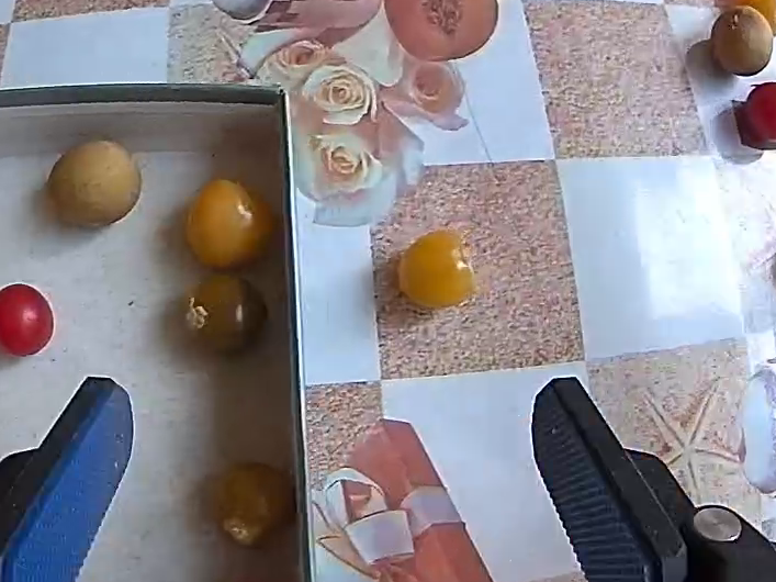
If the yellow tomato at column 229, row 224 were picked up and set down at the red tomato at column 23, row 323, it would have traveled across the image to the left.
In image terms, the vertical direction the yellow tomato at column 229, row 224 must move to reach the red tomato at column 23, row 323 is down.
